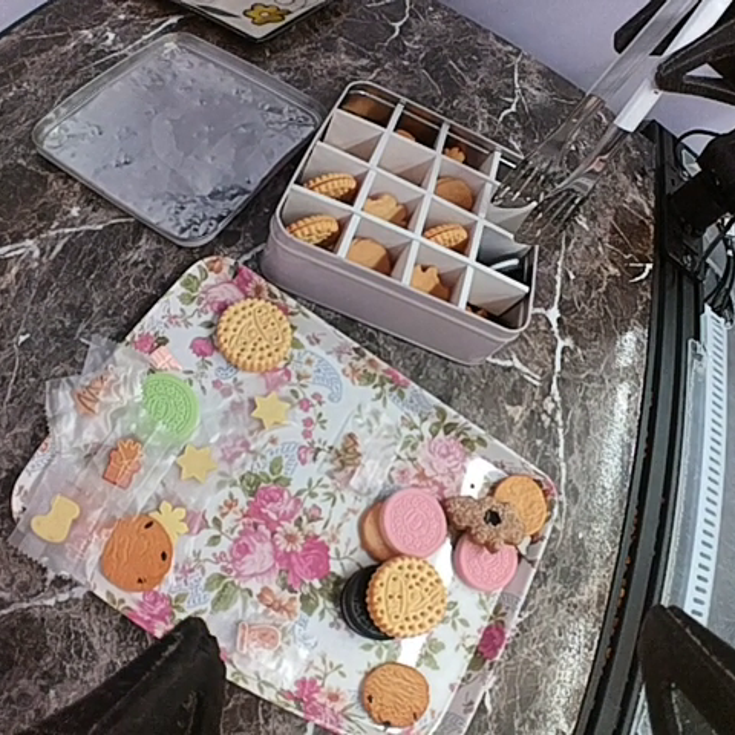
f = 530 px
which way do i move the gripper sideways to get away from the tray at column 362, row 141?
right
Holding the lid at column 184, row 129 in place, would the gripper need a rightward shift to come in line with it?
nope
As seen in this image, should the gripper go down or up to get clear of the tray at column 362, row 141?
down
moving the gripper 0.27 m forward: do the fingertips end up past the tray at column 362, row 141?
nope
Does a forward translation of 0.18 m carry the gripper's fingertips past the point level with the lid?
nope
